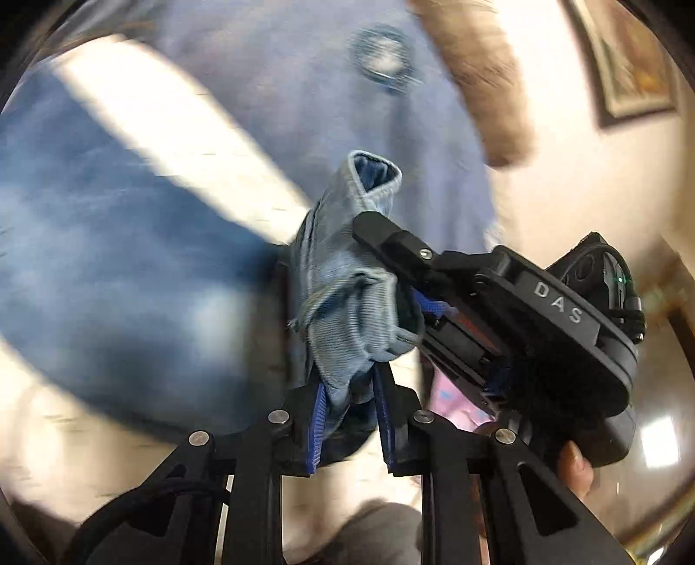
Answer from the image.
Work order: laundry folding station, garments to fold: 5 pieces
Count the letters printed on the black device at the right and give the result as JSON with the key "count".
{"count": 3}
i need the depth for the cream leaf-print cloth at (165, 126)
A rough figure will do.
roughly 210 mm
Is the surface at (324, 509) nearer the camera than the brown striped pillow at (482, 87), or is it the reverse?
the surface at (324, 509)
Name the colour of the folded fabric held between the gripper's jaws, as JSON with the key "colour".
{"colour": "blue"}
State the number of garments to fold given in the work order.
5 pieces
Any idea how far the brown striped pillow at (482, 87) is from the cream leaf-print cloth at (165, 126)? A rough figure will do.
roughly 628 mm
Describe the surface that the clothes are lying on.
They are lying on a pale cream, cloth-like surface indoors.
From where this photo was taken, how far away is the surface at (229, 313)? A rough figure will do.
roughly 224 mm
